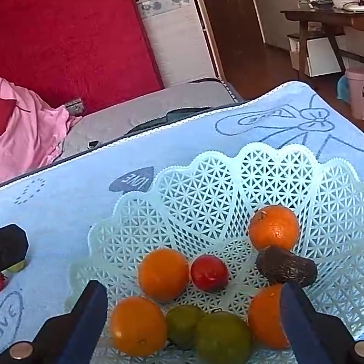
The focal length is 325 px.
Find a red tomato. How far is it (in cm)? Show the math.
Position in the image: (209, 273)
Edge pixels: (189, 274), (228, 274)
Apparent size = 228 - 189 = 39 px
Physical size ≈ 2.8 cm
Depth = focal length × physical size / apparent size = 325 × 2.8 / 39 = 23.3 cm
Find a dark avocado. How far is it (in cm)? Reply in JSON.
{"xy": [287, 267], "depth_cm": 18.6}
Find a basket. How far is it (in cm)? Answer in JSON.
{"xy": [300, 175], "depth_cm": 24.6}
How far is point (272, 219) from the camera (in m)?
0.22
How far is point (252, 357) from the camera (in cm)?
17.2
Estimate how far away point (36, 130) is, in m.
1.72
